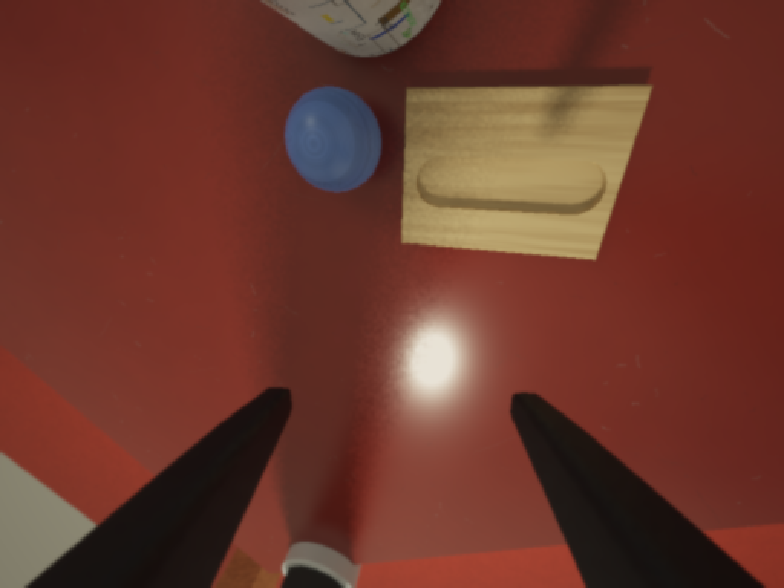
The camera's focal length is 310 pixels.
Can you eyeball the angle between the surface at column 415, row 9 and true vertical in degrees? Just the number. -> 0
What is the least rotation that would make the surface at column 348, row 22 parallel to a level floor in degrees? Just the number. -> 90
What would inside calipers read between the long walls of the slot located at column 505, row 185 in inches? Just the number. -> 1
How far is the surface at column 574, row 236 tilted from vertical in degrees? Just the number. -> 90
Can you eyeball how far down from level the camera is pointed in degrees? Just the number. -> 61
